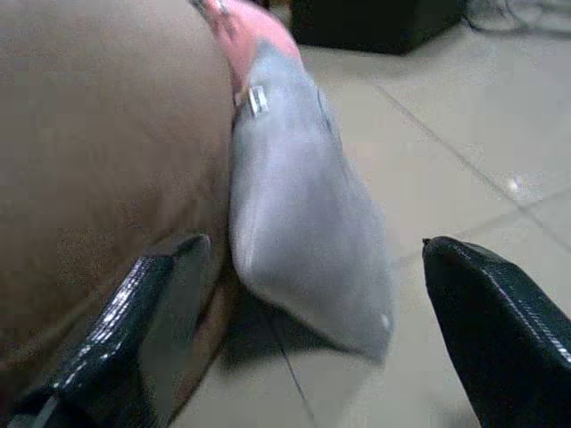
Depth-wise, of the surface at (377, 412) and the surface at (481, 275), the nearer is the surface at (481, 275).
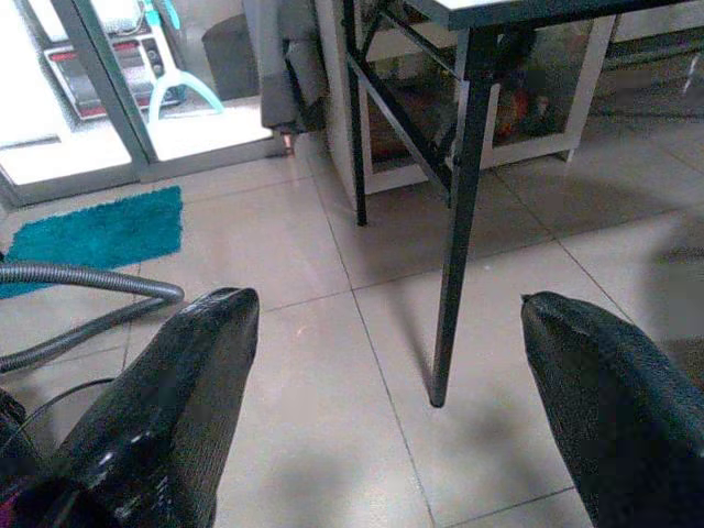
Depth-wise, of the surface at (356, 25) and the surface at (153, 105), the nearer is the surface at (356, 25).
